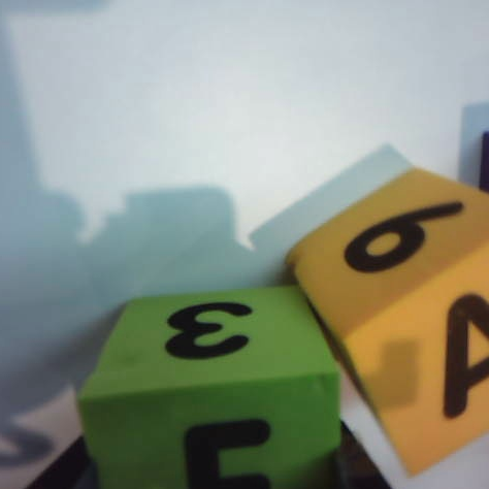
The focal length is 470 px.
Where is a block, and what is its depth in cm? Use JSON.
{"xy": [208, 396], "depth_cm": 8.3}
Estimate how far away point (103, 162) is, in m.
0.118
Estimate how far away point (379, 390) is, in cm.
10.1
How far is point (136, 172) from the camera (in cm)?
12.1
